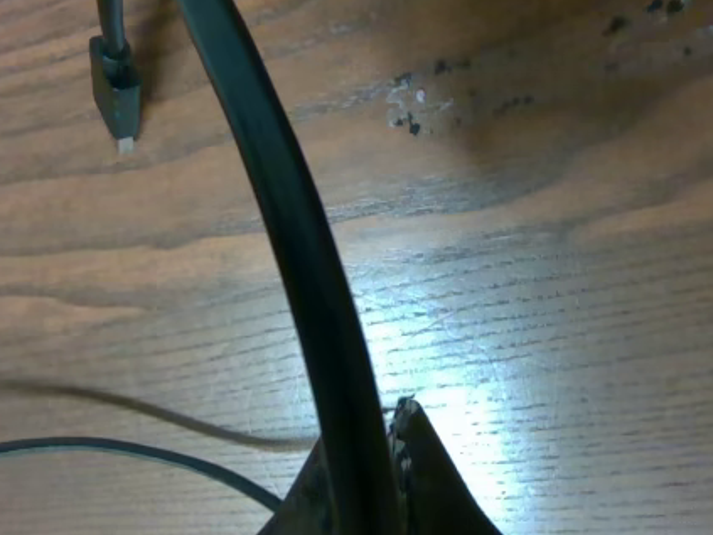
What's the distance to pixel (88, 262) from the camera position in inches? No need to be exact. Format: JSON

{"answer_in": 7}

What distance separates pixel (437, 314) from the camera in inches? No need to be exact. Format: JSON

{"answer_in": 6}

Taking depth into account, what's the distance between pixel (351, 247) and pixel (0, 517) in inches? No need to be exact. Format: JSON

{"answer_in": 8}

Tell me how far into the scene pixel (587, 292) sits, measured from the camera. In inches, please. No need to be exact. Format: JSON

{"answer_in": 6}

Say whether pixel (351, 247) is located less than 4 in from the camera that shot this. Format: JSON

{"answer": false}

